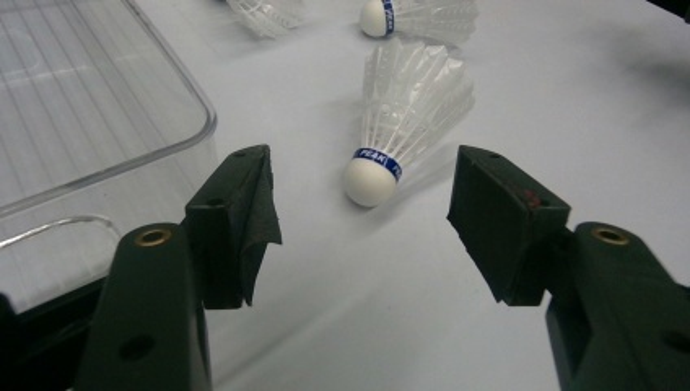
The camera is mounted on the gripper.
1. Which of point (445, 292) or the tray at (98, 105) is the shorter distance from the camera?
Point (445, 292).
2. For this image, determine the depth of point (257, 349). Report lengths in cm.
13.4 cm.
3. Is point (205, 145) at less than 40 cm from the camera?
Yes.
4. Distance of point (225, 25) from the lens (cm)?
24.8 cm.
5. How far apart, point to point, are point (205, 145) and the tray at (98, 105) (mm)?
63 mm.
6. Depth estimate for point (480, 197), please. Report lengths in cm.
8.4 cm.
